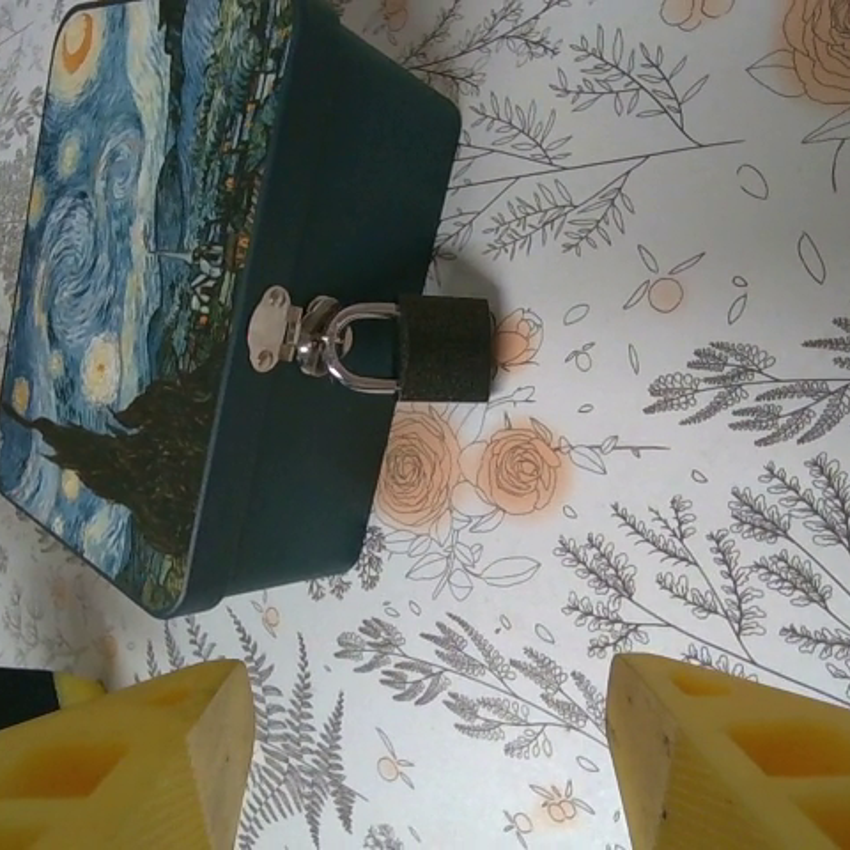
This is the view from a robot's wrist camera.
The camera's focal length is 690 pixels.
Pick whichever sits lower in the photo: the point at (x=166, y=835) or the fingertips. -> In the photo, the point at (x=166, y=835) appears lower than the fingertips.
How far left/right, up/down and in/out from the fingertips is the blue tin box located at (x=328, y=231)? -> Travel 26 millimeters to the left, 39 millimeters up and 126 millimeters forward.
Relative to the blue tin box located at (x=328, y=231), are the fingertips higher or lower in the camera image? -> The fingertips are lower in the camera image.
